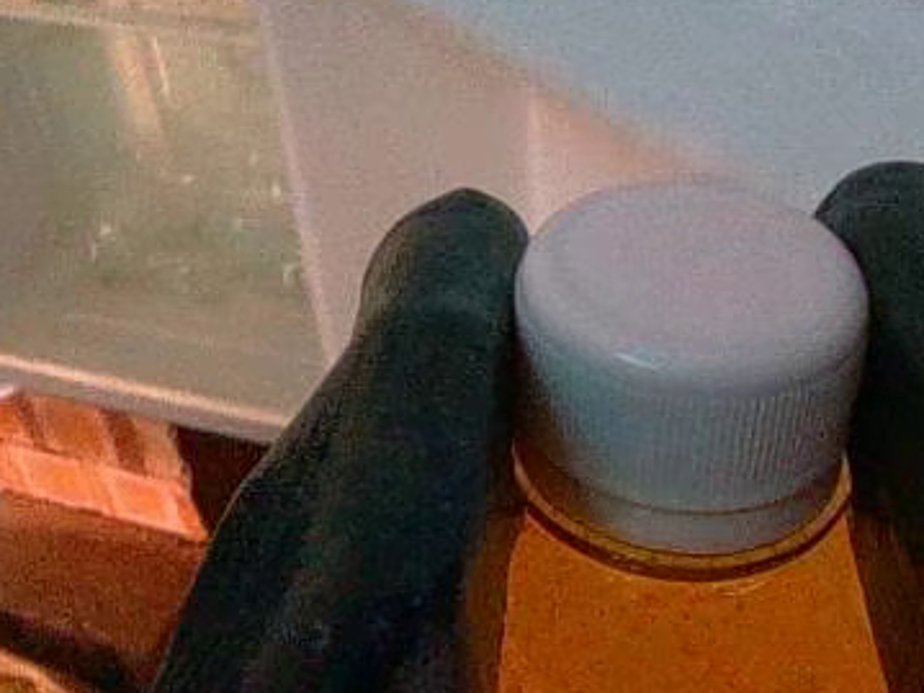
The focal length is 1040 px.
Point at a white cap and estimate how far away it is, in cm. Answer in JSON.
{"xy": [693, 313], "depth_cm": 7.7}
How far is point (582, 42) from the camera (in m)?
0.224
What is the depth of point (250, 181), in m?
0.678
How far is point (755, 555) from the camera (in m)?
0.081
